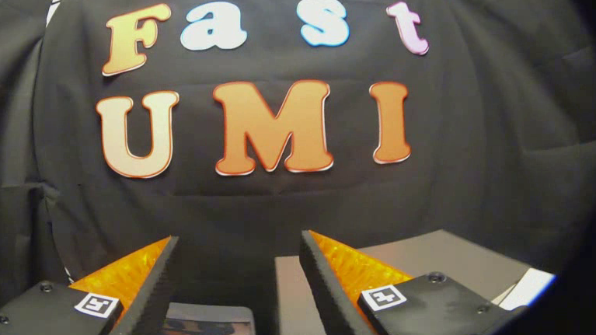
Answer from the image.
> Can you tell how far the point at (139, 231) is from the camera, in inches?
Looks like 29.6 inches.
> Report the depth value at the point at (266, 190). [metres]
That's 0.783 metres.
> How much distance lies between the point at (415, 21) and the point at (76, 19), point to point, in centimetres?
152.0 centimetres or so.
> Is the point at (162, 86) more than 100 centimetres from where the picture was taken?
No
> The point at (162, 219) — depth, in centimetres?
About 74.7 centimetres.
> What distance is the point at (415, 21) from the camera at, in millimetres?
861 millimetres from the camera.
